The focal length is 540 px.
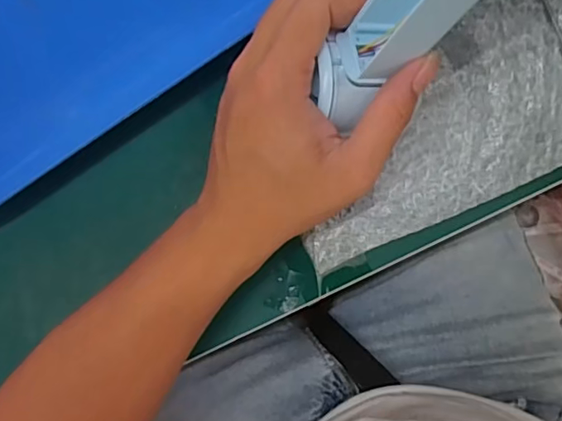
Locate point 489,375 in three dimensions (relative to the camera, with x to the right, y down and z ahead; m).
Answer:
(0.164, 0.131, 0.432)

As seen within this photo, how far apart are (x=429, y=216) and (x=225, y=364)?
0.817ft

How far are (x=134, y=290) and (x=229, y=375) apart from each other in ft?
0.725

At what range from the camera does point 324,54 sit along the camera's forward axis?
24.8 cm

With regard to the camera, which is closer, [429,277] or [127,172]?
[127,172]

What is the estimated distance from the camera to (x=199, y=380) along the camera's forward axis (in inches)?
18.27

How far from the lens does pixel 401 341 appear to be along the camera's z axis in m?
0.454

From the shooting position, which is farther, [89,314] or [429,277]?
[429,277]

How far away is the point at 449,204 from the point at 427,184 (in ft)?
0.055

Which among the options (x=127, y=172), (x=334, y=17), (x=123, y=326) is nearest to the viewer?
(x=334, y=17)

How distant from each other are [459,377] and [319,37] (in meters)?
0.310

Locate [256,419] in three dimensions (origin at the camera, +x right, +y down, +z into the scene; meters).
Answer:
(-0.022, 0.179, 0.451)

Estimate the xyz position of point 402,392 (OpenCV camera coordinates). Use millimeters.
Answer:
(91, 139, 408)

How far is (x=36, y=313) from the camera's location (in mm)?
338

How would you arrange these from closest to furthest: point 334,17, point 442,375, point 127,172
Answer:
point 334,17
point 127,172
point 442,375

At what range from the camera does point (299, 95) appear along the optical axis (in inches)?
9.37

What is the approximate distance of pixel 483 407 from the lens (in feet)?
1.288

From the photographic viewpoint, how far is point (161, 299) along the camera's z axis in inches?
10.50

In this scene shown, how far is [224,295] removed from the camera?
0.906ft

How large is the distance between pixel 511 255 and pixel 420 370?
0.429 feet

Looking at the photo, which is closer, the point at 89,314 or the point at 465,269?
the point at 89,314

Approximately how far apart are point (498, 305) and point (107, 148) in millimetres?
337

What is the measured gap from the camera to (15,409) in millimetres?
272
